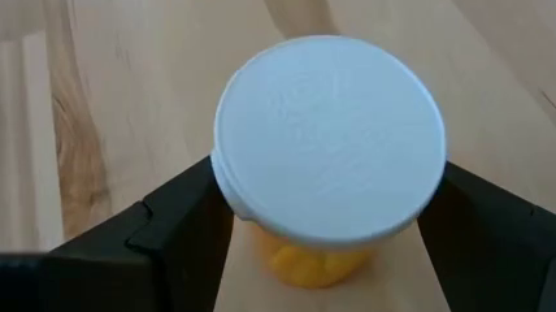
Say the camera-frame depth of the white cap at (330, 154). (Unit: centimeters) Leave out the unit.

8.0

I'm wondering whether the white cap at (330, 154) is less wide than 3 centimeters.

no

